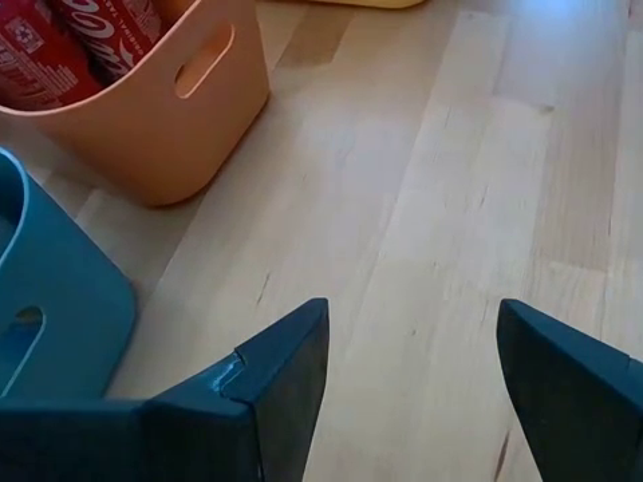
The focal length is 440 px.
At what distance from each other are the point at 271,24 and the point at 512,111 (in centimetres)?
24.0

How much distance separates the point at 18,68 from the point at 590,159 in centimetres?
39.0

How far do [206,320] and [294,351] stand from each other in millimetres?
225

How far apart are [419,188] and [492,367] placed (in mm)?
131

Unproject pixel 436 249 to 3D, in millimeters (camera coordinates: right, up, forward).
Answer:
(76, -6, 281)

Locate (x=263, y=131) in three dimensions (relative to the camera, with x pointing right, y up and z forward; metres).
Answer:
(-0.046, 0.088, 0.356)

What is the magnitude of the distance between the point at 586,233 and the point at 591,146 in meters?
0.073

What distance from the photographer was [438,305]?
0.263m

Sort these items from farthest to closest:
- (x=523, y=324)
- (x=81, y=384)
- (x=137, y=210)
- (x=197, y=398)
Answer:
1. (x=137, y=210)
2. (x=81, y=384)
3. (x=523, y=324)
4. (x=197, y=398)

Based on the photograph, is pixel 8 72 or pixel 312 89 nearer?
pixel 8 72

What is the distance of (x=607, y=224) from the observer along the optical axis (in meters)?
0.265

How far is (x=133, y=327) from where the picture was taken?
29.7 cm

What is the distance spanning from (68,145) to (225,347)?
0.145 meters

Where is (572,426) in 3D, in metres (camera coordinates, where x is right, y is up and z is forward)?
(0.042, -0.031, 0.068)

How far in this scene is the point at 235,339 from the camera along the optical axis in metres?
0.279

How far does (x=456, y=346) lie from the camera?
25.0 centimetres

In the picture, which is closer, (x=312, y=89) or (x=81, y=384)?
(x=81, y=384)

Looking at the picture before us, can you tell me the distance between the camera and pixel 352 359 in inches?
10.20

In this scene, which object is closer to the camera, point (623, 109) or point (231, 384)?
point (231, 384)

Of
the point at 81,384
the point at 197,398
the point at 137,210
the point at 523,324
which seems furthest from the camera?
the point at 137,210

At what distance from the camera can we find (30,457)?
0.126 feet

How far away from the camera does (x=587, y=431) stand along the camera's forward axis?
0.064m

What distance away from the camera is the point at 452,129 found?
323 mm
